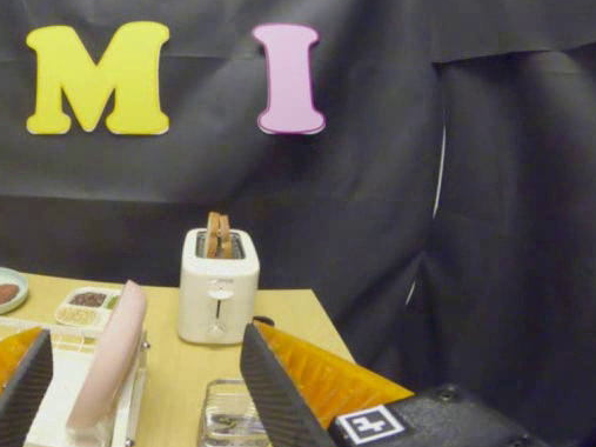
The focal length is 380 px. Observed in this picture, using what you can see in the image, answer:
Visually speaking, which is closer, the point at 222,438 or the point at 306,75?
the point at 222,438

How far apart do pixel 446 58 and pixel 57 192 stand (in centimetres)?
106.8

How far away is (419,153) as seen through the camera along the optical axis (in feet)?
3.22

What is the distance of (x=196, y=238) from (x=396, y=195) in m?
0.56

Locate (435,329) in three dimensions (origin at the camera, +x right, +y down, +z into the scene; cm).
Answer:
(40.7, 33.0, 95.9)

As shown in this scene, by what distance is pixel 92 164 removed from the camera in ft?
2.46

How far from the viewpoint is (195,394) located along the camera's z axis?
475 mm

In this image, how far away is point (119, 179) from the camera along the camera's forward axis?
0.78 meters

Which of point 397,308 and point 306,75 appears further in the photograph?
point 397,308

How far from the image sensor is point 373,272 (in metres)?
1.06

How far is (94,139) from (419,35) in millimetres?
908

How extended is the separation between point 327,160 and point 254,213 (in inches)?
9.05

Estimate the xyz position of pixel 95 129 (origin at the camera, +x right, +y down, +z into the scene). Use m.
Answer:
(-0.441, -0.240, 0.731)

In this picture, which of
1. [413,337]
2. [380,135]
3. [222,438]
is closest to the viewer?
[222,438]

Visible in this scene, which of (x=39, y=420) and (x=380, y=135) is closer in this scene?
(x=39, y=420)

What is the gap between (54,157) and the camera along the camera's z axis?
718mm

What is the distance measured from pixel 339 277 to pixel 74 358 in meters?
0.71

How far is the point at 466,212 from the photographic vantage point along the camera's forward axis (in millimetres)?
890

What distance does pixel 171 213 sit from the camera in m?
0.84

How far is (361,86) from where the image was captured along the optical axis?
0.89 metres

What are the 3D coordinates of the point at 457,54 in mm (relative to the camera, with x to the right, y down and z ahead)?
(460, -448, 819)

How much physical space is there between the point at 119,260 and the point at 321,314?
0.50 m

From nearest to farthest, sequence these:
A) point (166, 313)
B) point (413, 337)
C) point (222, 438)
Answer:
point (222, 438), point (166, 313), point (413, 337)
